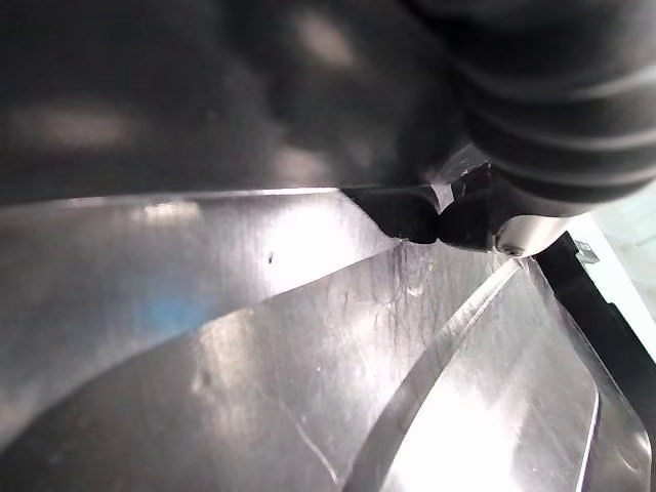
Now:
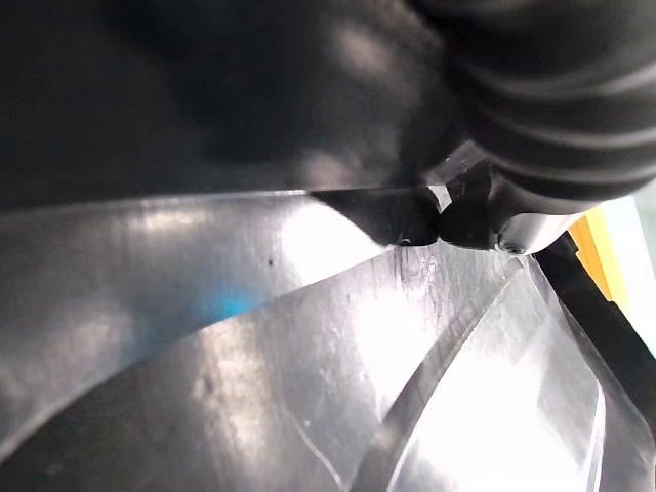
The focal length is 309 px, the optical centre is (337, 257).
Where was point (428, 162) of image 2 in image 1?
on the gripper
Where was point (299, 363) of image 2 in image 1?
moved
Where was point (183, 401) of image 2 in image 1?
moved
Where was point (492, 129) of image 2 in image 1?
on the gripper
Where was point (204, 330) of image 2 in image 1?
moved
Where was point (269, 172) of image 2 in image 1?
on the gripper
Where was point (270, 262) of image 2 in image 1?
moved
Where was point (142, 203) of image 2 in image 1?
moved
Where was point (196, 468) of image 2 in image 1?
moved
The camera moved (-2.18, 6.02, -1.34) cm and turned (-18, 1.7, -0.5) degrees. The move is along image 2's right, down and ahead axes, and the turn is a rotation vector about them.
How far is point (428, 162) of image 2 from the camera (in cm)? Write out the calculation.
Same point in image 1: it moves with the camera, so can't triangulate
Estimated depth: about 9.1 cm
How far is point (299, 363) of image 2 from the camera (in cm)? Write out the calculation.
Same point in image 1: it moved, so can't triangulate
Estimated depth: about 7.3 cm
